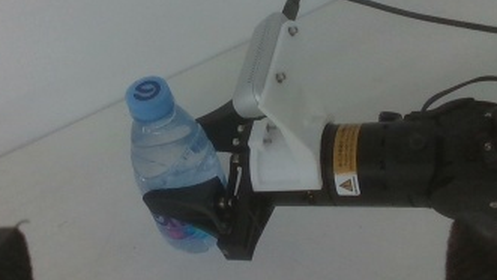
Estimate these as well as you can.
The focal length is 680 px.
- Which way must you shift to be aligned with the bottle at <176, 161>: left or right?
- left
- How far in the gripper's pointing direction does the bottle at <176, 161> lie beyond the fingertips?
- 32.2 cm
